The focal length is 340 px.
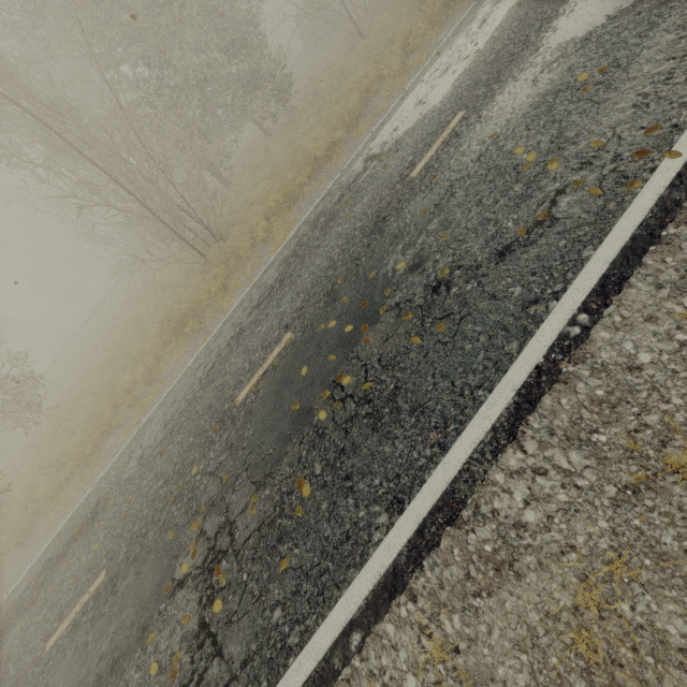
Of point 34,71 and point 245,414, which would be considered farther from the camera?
point 34,71

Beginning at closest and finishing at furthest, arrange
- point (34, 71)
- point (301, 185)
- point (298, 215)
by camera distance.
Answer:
point (298, 215) < point (301, 185) < point (34, 71)

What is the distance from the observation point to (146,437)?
25.8ft

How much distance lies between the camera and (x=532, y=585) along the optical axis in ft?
7.77

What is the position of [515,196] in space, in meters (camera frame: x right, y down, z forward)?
(2.09, -1.78, 4.16)

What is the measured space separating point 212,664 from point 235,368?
4.23 meters

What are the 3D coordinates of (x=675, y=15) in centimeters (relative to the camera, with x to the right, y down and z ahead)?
(392, -387, 405)

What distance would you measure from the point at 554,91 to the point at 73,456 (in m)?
13.8

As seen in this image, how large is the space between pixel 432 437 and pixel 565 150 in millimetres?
3712

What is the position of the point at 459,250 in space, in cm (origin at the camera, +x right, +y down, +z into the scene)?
(146, -116, 429)

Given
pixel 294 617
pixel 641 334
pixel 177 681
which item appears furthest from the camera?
pixel 177 681

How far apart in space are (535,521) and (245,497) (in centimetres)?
335

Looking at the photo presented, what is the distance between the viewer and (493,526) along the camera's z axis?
8.80ft

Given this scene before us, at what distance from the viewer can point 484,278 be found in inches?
150

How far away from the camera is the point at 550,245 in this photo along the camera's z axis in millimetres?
3523

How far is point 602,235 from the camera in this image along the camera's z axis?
3230 millimetres

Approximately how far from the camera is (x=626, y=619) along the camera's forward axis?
2.02 m

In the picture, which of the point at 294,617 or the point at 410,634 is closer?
the point at 410,634

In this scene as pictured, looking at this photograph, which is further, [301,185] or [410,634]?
[301,185]

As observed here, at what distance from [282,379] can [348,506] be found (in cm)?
236

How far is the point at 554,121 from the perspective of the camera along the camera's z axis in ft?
14.5

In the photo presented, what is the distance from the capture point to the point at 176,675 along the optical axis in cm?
367
